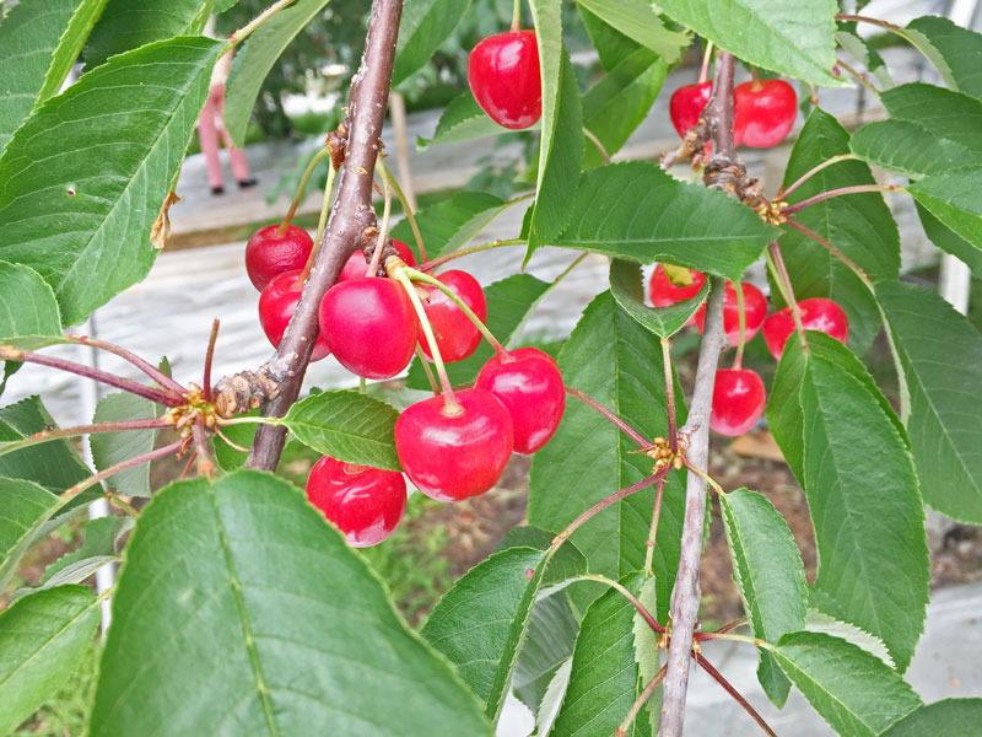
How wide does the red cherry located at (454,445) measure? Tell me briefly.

0.9 in wide.

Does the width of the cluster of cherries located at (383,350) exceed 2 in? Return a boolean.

true

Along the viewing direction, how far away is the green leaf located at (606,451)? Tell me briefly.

Around 14.2 in.

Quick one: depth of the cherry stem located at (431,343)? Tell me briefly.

10.2 in, roughly.

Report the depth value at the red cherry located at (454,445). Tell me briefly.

10.1 in from the camera.

